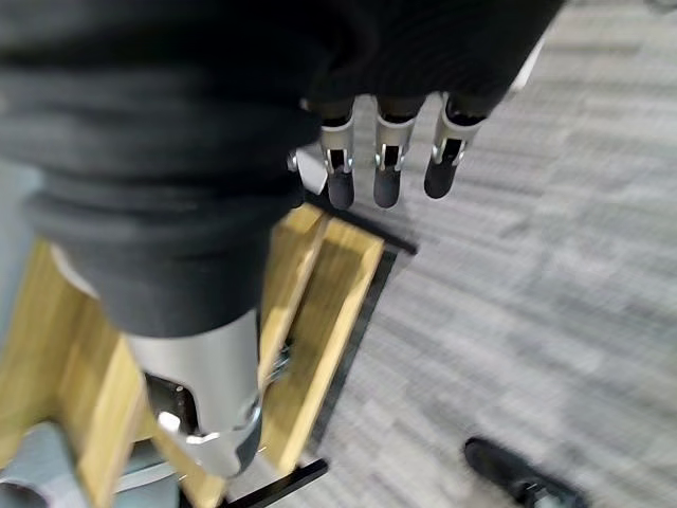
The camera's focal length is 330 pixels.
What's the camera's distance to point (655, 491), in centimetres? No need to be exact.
It's 45 centimetres away.

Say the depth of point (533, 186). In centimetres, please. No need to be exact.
About 60 centimetres from the camera.

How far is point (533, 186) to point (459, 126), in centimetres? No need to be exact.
I'd say 59 centimetres.

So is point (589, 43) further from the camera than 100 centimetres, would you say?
no

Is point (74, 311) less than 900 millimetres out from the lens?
yes

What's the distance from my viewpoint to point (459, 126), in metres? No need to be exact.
Looks like 0.12 metres.

